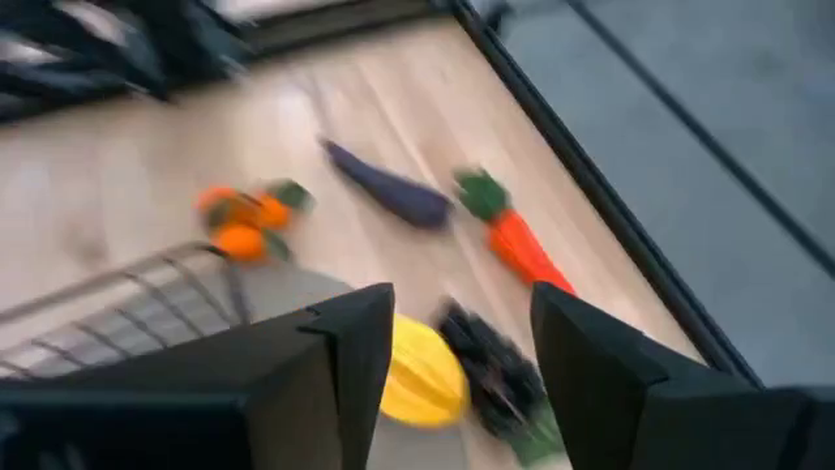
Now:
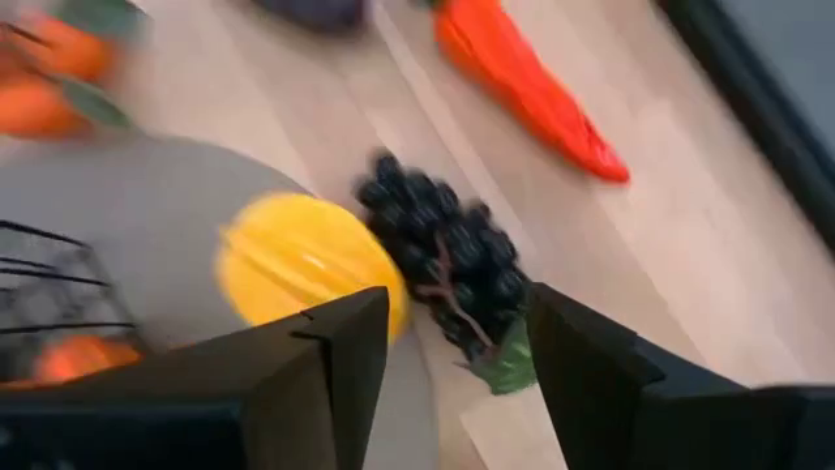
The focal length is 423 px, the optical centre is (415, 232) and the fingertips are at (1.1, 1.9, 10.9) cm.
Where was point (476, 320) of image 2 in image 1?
[514, 406]
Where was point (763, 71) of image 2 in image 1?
[674, 277]
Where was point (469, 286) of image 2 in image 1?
[511, 388]
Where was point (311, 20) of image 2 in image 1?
[412, 217]
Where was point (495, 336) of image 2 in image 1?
[526, 416]
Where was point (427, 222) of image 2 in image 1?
[482, 344]
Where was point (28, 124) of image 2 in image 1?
[240, 251]
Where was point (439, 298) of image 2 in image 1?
[488, 393]
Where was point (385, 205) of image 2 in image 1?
[454, 331]
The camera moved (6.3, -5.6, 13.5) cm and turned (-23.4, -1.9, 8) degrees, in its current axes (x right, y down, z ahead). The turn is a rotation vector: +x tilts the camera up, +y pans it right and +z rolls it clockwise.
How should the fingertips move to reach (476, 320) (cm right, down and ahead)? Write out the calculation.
In image 1: (514, 406)
Lens distortion: small
Corrected for the turn = (514, 406) rotated by (23.4, 1.9, -8) degrees = (532, 210)
Shift in y = 210 - 320 = -110 px
Pixels from centre = 210 - 232 = -22 px
Depth = (focal length * move down - pixels from centre * move ahead) / shift = (423 * (-5.6) - (-22) * 13.5) / (-110) = (-2368.8 - (-297)) / (-110) = -2071.8 / (-110) = 18.8 cm
Right of the camera = (x - centre x) * depth / focal length = (476 - 415) * 18.8 / 423 = 2.7 cm
Down from the camera = (y - centre y) * depth / focal length = (320 - 232) * 18.8 / 423 = 3.9 cm
From the fingertips = (right, down, depth) - fingertips = (2.7, 3.9, 18.8) - (1.1, 1.9, 10.9) = (1.6, 2.0, 7.9) cm
Between the fingers? no
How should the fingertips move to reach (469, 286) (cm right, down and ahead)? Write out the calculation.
In image 1: (511, 388)
Lens distortion: small
Corrected for the turn = (511, 388) rotated by (23.4, 1.9, -8) degrees = (528, 195)
Shift in y = 195 - 286 = -91 px
Pixels from centre = 195 - 232 = -37 px
Depth = (focal length * move down - pixels from centre * move ahead) / shift = (423 * (-5.6) - (-37) * 13.5) / (-91) = (-2368.8 - (-499.5)) / (-91) = -1869.3 / (-91) = 20.5 cm
Right of the camera = (x - centre x) * depth / focal length = (469 - 415) * 20.5 / 423 = 2.6 cm
Down from the camera = (y - centre y) * depth / focal length = (286 - 232) * 20.5 / 423 = 2.6 cm
From the fingertips = (right, down, depth) - fingertips = (2.6, 2.6, 20.5) - (1.1, 1.9, 10.9) = (1.5, 0.7, 9.6) cm
Between the fingers? no
